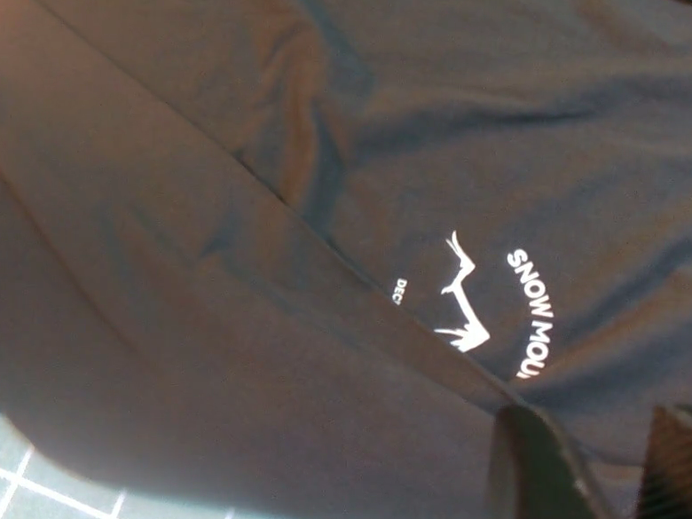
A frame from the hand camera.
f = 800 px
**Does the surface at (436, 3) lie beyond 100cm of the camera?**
No

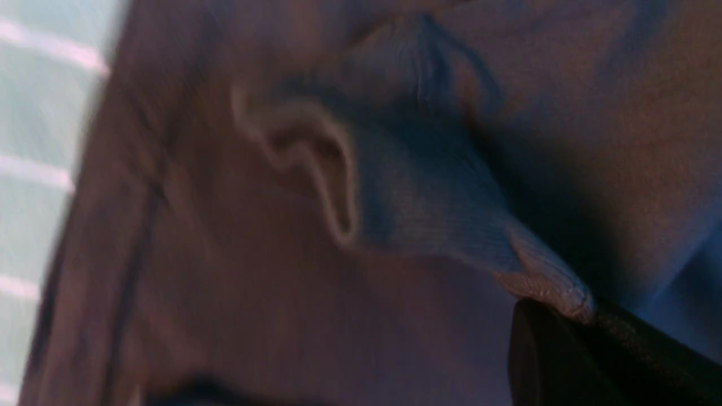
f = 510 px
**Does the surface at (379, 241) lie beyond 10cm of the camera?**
Yes

